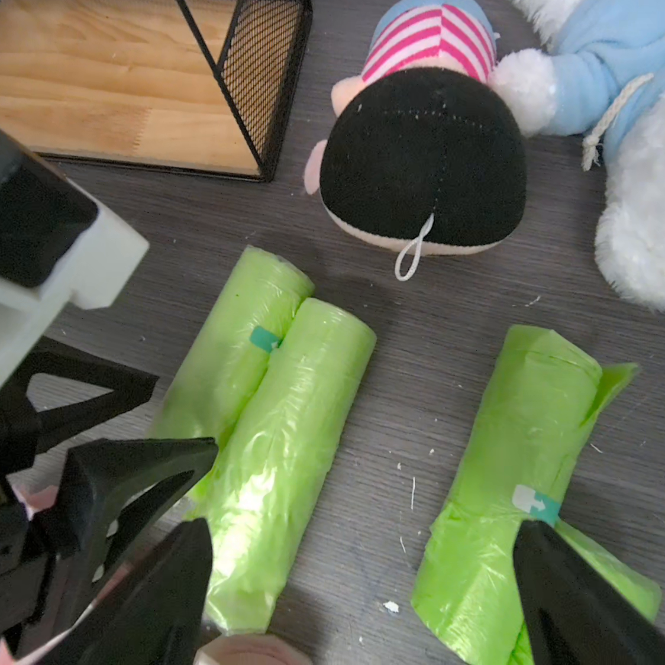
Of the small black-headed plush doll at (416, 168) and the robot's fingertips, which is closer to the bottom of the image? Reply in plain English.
The robot's fingertips are closer to the bottom edge than the small black-headed plush doll at (416, 168).

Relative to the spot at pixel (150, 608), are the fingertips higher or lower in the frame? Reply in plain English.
The fingertips are higher in the frame.

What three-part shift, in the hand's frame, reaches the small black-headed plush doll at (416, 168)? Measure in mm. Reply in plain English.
That's 21 millimeters right, 61 millimeters up and 136 millimeters forward.

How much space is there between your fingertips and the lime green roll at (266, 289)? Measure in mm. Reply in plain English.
My estimate: 163 millimeters.

